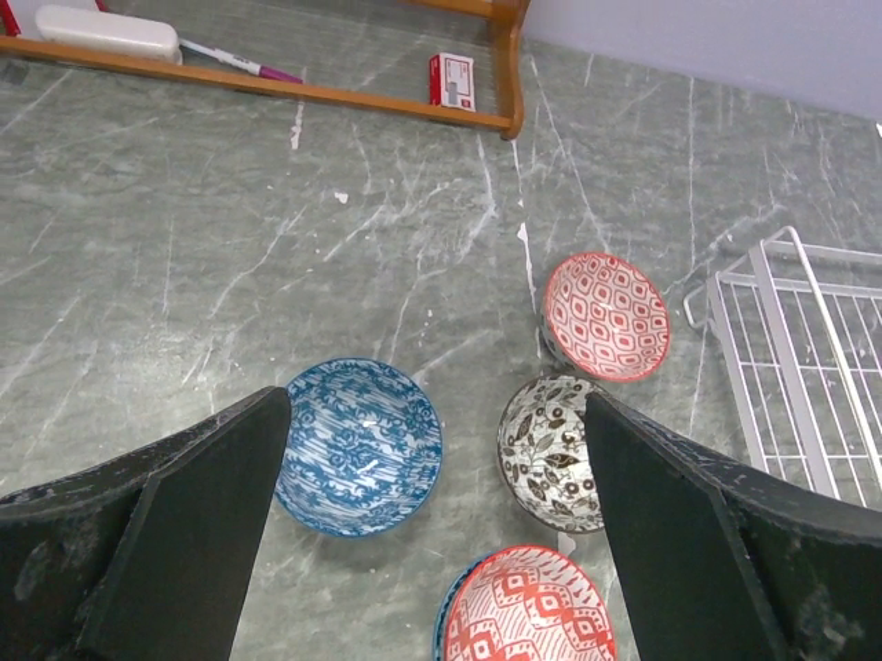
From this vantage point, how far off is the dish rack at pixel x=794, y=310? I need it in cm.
59.6 cm
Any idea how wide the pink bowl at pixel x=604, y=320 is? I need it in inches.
4.6 in
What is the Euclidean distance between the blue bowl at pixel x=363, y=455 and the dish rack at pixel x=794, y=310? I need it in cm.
50.7 cm
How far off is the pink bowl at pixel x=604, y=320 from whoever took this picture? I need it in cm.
47.1 cm
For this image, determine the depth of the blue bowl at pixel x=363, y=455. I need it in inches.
15.7 in
